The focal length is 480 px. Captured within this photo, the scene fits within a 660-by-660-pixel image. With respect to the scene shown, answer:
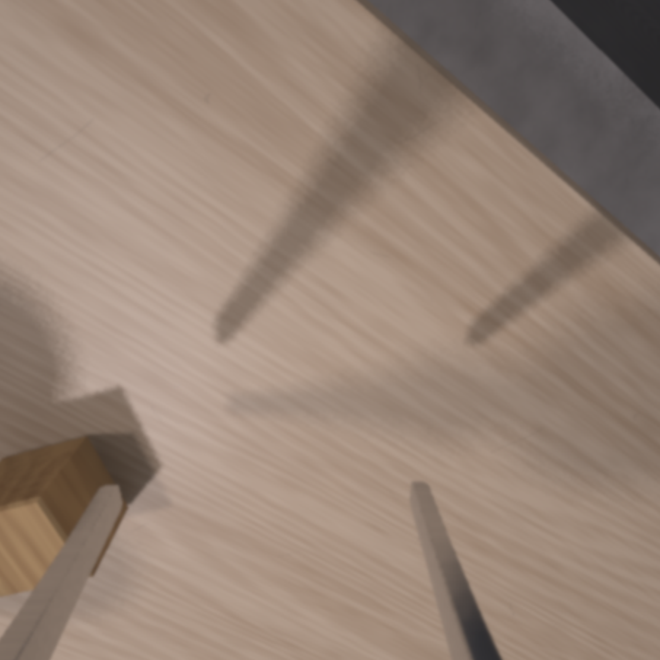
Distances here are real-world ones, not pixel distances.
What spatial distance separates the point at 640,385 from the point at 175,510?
0.504ft

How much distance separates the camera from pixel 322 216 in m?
0.125

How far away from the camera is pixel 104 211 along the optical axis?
12.3 centimetres

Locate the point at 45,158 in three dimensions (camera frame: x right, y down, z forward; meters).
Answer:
(-0.070, -0.042, 0.118)

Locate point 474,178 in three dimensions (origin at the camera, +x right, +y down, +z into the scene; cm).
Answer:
(3.6, -3.8, 12.3)

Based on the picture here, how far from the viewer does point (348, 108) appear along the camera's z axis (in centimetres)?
11.6

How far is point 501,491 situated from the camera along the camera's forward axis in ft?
0.521

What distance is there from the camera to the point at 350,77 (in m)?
0.114

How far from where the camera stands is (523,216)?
12.7cm

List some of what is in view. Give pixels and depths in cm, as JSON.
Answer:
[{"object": "block", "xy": [28, 513], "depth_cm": 12.0}]

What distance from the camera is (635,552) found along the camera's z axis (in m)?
0.171

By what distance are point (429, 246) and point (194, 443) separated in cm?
9.3

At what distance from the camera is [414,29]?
0.657 meters
